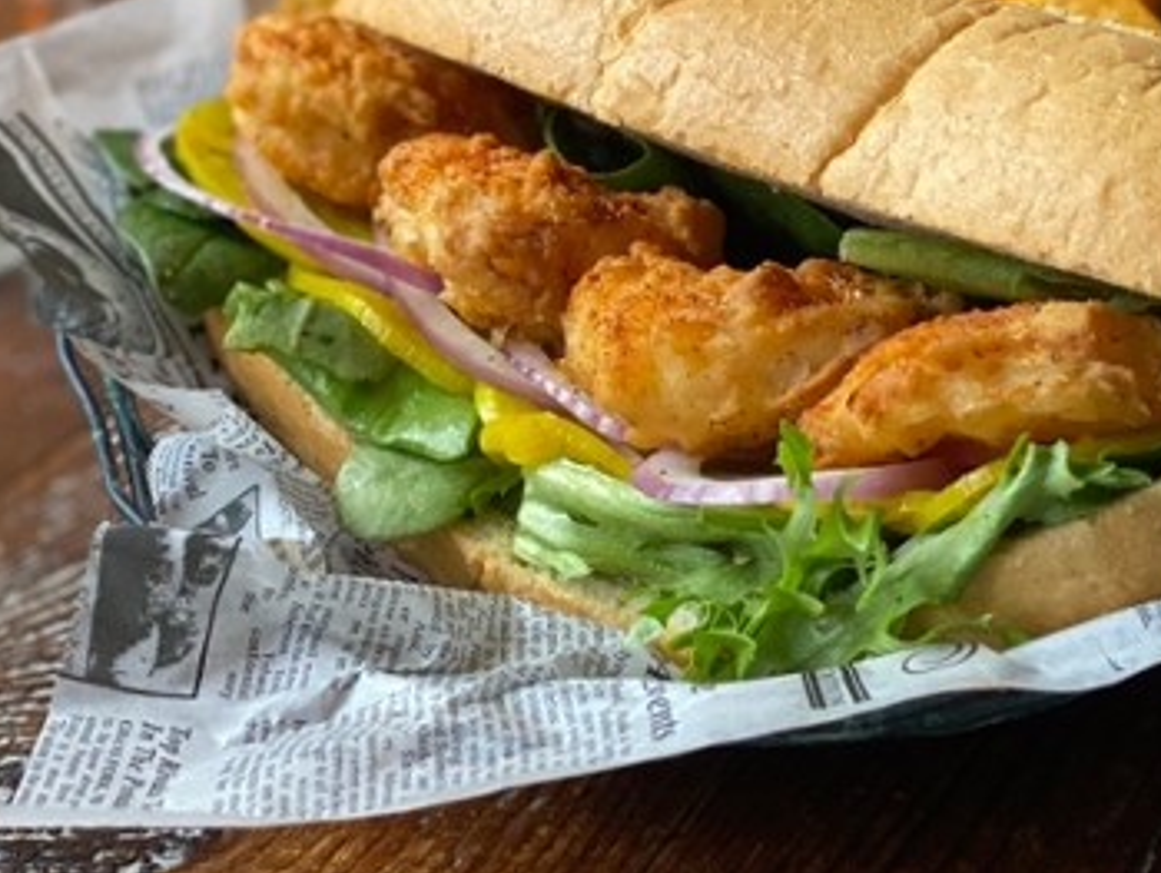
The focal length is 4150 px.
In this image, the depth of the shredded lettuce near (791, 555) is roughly 54 cm.
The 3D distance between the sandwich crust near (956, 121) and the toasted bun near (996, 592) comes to 7 cm.
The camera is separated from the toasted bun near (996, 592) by 53 cm.
